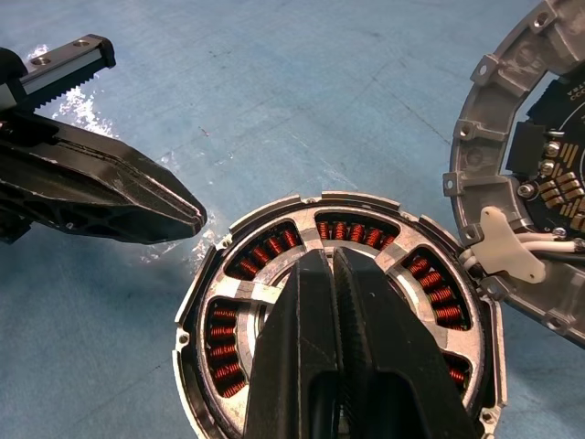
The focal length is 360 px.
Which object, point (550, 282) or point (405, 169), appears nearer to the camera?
point (550, 282)

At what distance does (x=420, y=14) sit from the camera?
0.256 meters

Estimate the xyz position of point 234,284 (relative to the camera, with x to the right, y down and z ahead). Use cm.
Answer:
(-1.6, 1.9, 10.7)

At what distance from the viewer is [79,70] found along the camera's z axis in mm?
142

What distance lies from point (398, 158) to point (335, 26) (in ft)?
0.442

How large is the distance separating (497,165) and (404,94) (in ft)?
0.392

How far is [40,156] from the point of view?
0.111m

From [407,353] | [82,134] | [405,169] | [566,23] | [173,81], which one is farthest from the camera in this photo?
[173,81]

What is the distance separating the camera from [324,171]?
17.8cm

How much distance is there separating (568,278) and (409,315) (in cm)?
5.2

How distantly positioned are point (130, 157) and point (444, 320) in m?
0.111

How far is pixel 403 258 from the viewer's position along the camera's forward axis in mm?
113

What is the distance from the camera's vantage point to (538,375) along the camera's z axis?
11.9 cm

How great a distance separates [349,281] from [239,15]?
27.1 cm

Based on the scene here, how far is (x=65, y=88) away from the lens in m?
0.140

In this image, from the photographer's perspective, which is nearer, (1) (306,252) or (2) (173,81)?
(1) (306,252)

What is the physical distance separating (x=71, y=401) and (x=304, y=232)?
104 millimetres

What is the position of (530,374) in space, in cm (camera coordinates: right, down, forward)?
(8.2, 5.2, 11.9)

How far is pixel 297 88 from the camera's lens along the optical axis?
21.8 centimetres

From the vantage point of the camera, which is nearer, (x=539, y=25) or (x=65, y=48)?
(x=539, y=25)

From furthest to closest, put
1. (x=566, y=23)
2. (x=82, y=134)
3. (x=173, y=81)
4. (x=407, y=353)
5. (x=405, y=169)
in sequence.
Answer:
(x=173, y=81), (x=405, y=169), (x=82, y=134), (x=566, y=23), (x=407, y=353)

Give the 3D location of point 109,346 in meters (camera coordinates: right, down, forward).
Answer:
(-0.069, 0.048, 0.137)

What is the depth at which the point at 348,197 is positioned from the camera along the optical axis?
0.127 m
